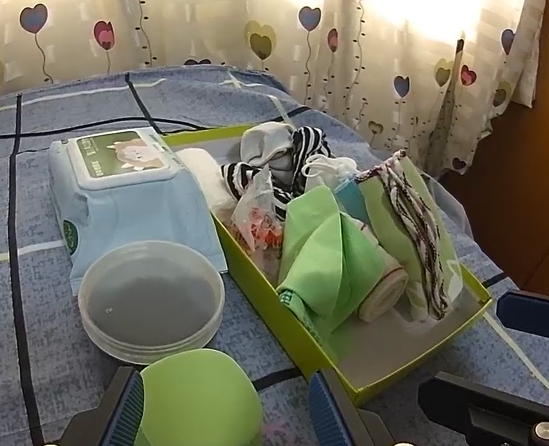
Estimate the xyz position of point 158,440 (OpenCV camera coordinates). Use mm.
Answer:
(-40, 77, 120)

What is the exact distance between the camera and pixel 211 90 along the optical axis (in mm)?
518

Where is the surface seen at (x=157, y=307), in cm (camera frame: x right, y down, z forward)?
(-5.3, 3.8, 17.2)

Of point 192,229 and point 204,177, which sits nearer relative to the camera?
point 192,229

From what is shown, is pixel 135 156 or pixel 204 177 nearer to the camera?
pixel 135 156

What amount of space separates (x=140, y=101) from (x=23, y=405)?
16.89 inches

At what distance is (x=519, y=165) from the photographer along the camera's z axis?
0.89m

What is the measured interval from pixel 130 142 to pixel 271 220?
0.12m

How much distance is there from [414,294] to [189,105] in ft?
1.27

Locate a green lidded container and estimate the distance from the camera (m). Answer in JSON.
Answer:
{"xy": [198, 421], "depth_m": 0.129}

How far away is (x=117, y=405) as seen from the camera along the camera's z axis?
8.6cm

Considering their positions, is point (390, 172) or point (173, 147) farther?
point (173, 147)

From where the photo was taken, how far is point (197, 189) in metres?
0.25

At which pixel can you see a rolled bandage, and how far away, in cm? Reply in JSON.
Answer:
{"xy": [383, 289], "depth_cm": 23.3}

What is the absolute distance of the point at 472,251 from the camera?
35.9 cm

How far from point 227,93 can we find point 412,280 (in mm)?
368

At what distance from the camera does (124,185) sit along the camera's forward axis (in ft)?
0.73

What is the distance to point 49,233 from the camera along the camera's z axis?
26.9 cm

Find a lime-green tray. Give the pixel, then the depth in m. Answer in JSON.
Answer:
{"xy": [396, 349], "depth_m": 0.245}

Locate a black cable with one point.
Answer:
(0, 135)

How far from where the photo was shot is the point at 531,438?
8.0cm

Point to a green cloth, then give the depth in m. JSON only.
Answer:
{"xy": [319, 257], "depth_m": 0.228}

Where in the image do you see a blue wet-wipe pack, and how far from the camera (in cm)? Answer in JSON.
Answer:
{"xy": [136, 203], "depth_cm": 22.3}
